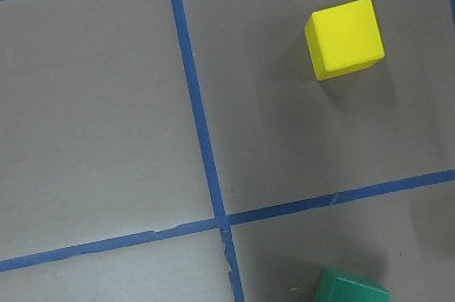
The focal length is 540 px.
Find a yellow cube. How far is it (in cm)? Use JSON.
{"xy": [344, 41], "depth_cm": 43.9}
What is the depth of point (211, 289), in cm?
49.8
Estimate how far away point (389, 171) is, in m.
0.492
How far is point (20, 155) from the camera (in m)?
0.491
